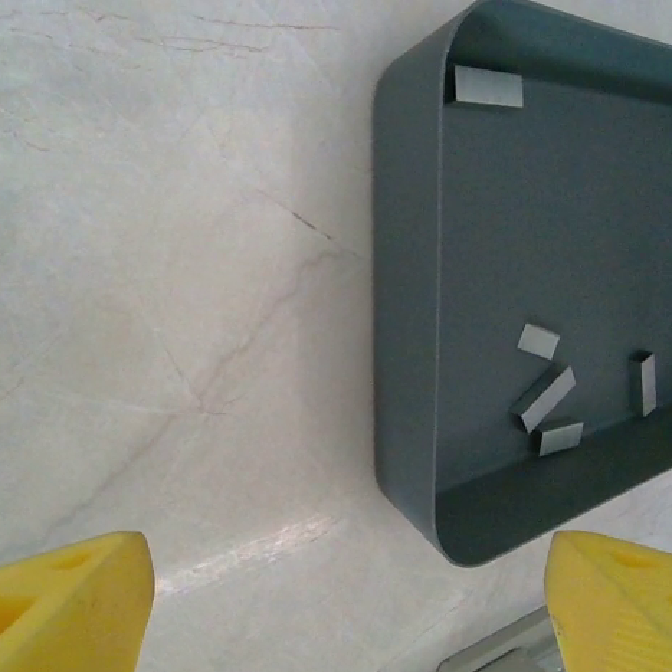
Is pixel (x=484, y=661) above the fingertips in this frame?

no

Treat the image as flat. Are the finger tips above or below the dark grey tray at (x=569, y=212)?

below

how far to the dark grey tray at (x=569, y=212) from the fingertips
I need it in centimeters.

21.6

